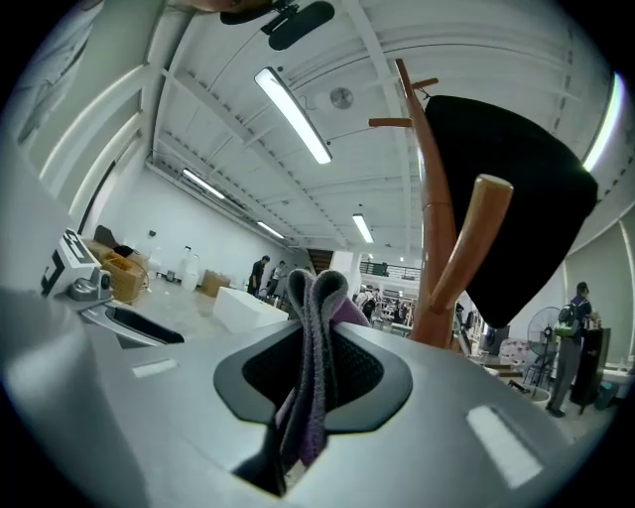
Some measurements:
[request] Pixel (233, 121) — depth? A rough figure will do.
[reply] 5 feet
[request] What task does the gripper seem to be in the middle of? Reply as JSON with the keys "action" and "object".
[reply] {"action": "holding", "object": "folded piece of fabric"}
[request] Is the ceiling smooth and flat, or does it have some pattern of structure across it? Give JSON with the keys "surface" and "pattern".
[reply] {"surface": "ceiling", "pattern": "crossing beams and ridges"}
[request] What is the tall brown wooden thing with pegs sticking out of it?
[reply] A coat stand
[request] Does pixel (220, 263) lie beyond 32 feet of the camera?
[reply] no
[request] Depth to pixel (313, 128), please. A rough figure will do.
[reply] 4 feet
